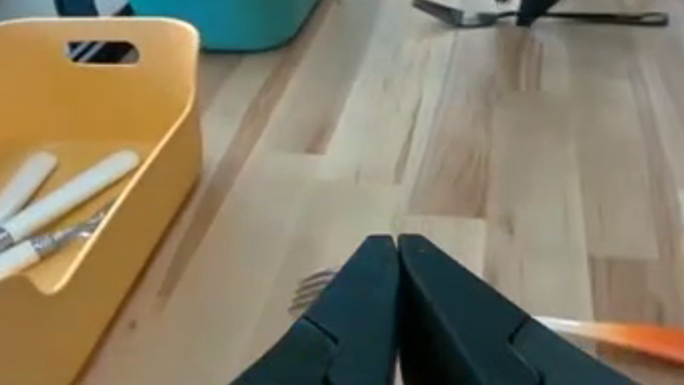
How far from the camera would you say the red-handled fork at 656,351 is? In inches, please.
about 9.6 inches
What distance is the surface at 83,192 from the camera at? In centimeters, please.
about 34.5 centimeters
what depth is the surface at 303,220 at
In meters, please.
about 0.327 meters
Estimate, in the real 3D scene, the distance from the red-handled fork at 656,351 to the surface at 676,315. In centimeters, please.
about 2.6 centimeters
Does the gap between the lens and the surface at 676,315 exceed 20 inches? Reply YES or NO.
NO
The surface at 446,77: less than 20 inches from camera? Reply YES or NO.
YES
